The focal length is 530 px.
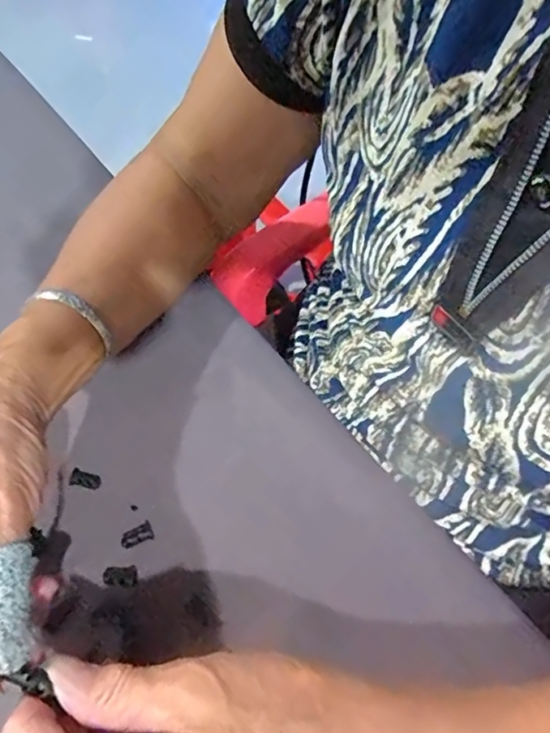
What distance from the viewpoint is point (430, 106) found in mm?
215

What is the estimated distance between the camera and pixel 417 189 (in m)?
0.235

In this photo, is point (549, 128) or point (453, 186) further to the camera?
point (453, 186)

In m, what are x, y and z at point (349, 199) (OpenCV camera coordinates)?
(0.040, -0.089, 0.287)

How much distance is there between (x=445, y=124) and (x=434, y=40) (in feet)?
0.102

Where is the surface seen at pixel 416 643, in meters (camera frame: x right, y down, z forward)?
(0.070, 0.137, 0.261)

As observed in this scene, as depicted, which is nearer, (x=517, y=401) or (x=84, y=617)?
(x=517, y=401)

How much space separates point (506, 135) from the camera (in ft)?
0.643

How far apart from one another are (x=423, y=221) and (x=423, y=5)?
82 mm

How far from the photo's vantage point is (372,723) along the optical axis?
190 mm

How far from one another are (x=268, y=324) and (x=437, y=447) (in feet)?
0.826

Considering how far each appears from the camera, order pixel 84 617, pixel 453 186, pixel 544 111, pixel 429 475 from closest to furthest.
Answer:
pixel 544 111 → pixel 453 186 → pixel 84 617 → pixel 429 475

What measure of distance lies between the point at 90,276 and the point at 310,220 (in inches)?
8.98

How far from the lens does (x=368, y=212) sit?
26.8cm

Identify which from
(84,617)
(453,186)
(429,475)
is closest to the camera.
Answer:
(453,186)

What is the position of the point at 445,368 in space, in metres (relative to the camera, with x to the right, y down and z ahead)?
(0.081, 0.001, 0.253)

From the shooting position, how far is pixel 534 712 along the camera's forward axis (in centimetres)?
20.9

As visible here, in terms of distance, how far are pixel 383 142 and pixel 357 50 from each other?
1.60 inches

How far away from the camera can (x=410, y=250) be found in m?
0.252

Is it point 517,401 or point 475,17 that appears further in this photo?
point 517,401

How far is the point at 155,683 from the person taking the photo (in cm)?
19.3

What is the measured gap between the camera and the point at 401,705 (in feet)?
0.651

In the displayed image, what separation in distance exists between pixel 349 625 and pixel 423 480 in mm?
92
